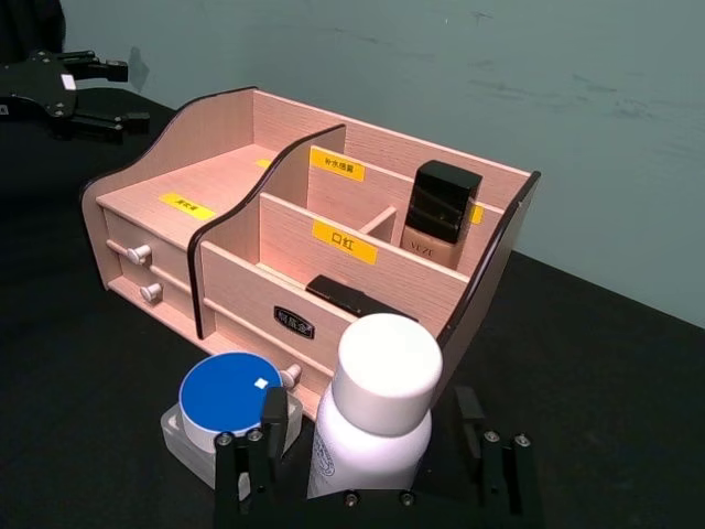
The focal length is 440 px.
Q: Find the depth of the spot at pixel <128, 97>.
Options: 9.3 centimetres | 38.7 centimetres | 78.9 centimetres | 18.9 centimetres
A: 78.9 centimetres
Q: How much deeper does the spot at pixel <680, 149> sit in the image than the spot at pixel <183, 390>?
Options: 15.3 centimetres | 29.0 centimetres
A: 15.3 centimetres
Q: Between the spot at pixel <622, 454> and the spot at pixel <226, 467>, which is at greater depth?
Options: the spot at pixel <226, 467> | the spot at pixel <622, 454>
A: the spot at pixel <622, 454>
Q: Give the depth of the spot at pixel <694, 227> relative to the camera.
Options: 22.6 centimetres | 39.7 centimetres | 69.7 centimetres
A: 39.7 centimetres
